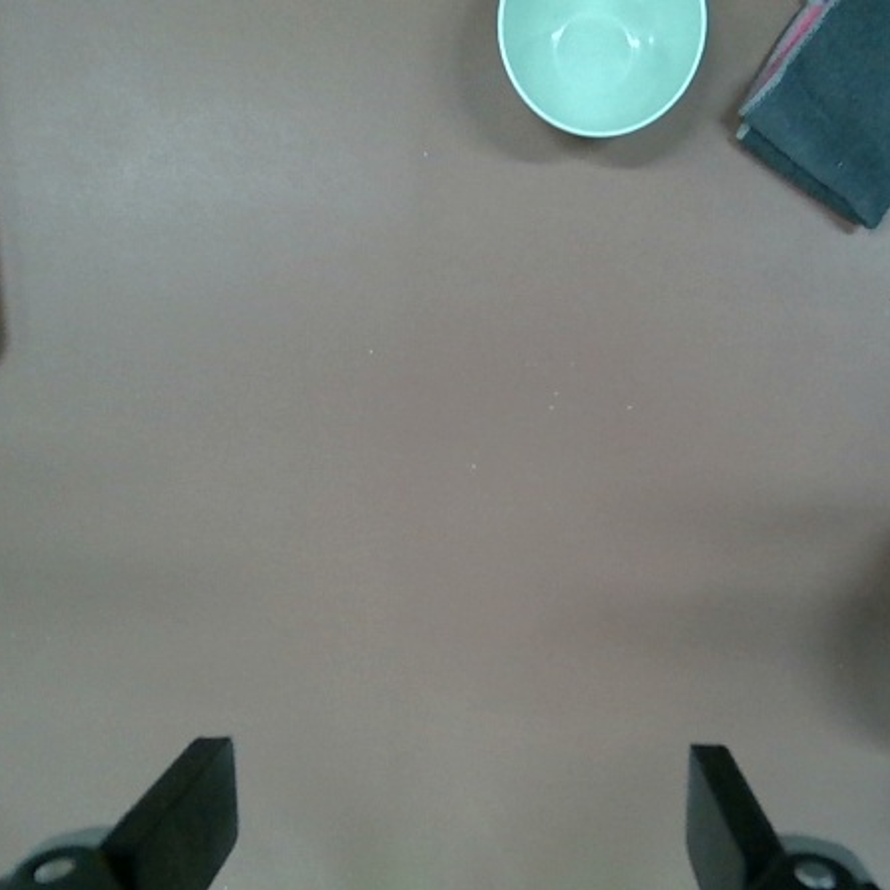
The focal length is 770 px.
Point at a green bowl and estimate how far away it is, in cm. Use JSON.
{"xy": [600, 68], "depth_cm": 48.1}
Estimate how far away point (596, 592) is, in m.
0.57
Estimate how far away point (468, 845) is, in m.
0.62
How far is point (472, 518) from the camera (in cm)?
55.9
